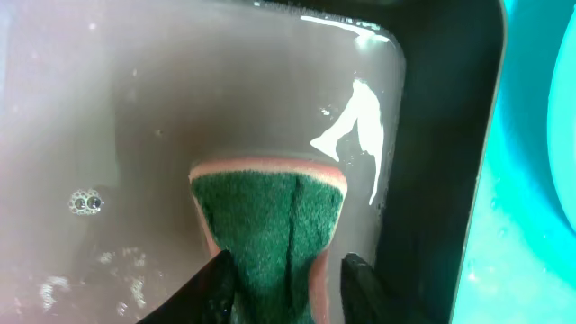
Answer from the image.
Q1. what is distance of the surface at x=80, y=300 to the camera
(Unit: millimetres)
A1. 110

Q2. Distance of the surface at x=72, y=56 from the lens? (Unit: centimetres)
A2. 10.3

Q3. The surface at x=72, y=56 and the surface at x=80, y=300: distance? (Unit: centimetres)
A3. 9.1

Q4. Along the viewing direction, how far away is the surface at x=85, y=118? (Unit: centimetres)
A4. 10.5

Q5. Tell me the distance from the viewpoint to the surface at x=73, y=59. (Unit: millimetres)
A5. 103

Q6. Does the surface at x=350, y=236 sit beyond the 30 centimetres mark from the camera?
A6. No

